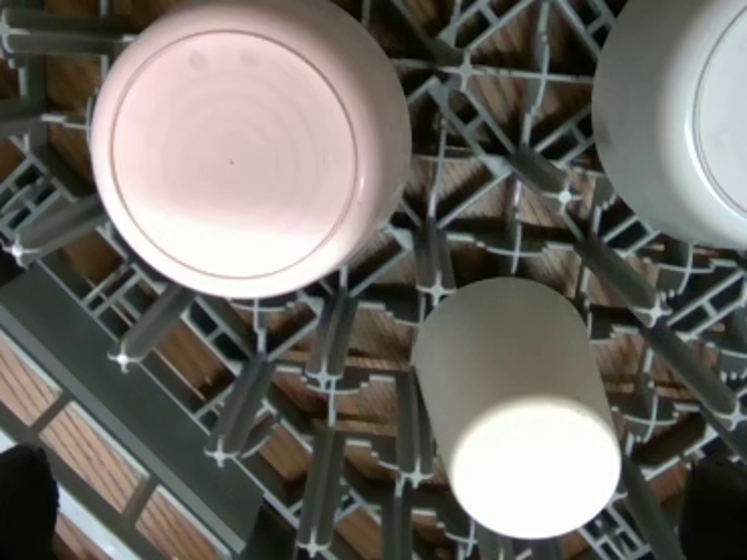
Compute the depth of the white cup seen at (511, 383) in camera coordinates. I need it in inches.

The depth is 8.6 inches.

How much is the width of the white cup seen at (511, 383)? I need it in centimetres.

I'd estimate 6.1 centimetres.

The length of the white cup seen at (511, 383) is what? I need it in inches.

About 4.0 inches, I think.

